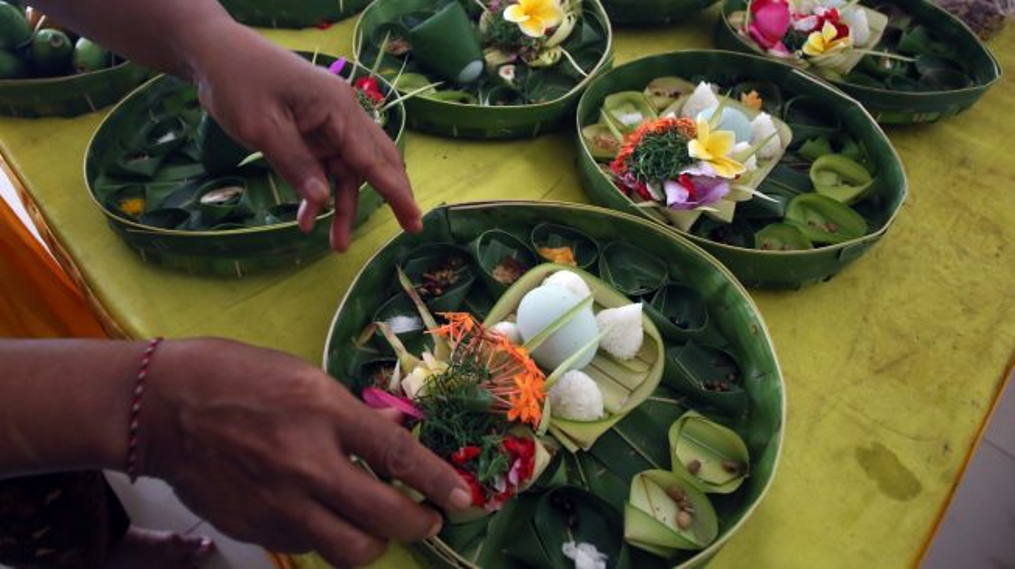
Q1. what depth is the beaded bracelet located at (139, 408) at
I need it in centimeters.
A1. That's 33.3 cm.

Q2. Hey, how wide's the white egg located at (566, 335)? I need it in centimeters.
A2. Around 4.2 cm, I'd say.

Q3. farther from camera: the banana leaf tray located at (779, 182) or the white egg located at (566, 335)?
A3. It would be the banana leaf tray.

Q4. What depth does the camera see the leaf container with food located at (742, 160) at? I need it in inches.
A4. It's 24.0 in away.

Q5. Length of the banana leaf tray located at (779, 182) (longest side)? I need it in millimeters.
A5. Around 245 mm, longest side.

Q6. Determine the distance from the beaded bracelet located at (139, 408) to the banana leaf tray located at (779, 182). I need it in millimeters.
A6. Close to 480 mm.

